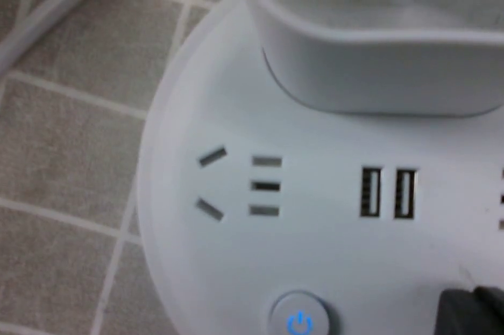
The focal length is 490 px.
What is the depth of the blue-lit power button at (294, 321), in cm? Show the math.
Actual size: about 1.5 cm
Opposite edges: (270, 317), (328, 328)
Size in pixels = sqrt((328 - 270)^2 + (328 - 317)^2) = 59 px
Distance from the camera = focal length * actual size / size in pixels = 490 * 1.5 / 59 = 12.5 cm
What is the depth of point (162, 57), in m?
0.154
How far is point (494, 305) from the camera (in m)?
0.100
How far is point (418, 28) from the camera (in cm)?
12.3
